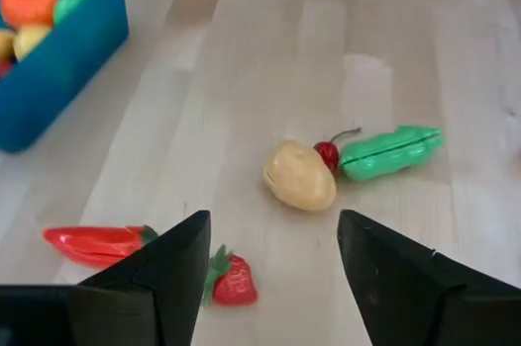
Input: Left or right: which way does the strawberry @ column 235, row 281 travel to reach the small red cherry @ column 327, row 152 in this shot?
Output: Right.
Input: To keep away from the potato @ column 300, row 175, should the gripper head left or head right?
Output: Left.
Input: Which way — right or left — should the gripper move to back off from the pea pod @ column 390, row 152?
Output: Left.
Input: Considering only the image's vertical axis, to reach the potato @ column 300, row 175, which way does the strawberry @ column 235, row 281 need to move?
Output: Up.
